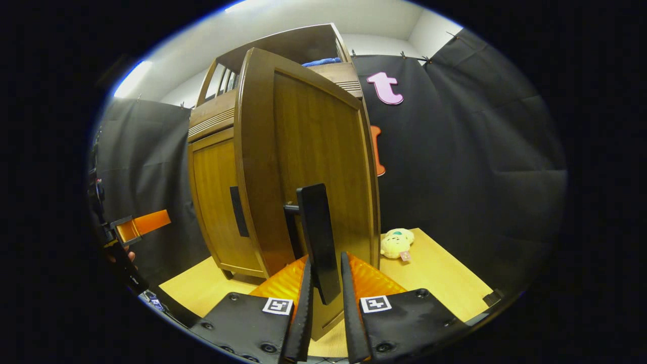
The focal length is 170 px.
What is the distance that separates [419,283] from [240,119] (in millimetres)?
636

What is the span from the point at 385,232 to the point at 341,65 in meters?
0.974

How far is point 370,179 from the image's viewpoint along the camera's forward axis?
0.973 ft

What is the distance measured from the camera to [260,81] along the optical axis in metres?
0.117

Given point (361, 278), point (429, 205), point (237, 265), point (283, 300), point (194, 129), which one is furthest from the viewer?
point (429, 205)

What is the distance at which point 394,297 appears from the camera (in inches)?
2.41

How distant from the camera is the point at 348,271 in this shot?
0.106 meters

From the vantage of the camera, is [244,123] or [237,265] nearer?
[244,123]

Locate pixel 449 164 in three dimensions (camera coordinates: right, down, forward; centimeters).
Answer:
(76.0, -15.1, 76.0)

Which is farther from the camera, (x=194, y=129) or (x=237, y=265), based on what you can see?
(x=237, y=265)

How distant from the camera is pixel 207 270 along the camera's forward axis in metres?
0.487

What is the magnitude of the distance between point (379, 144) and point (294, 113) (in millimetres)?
806

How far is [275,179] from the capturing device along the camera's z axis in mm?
136

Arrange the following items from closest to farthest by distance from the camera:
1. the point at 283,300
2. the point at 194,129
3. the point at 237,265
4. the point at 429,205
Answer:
1. the point at 283,300
2. the point at 194,129
3. the point at 237,265
4. the point at 429,205

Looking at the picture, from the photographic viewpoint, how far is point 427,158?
80.2 cm

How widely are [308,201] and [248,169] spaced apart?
0.186 feet

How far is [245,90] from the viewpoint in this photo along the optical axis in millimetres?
106

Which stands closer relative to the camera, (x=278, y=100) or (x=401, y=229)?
(x=278, y=100)

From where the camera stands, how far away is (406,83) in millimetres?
767

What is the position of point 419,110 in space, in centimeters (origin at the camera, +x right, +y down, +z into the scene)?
(59.6, -53.6, 77.6)

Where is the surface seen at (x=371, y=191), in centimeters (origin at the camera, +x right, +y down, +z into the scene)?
(8.9, 1.3, 29.9)

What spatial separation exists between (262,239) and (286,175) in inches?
2.72

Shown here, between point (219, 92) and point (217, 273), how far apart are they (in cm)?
95.7
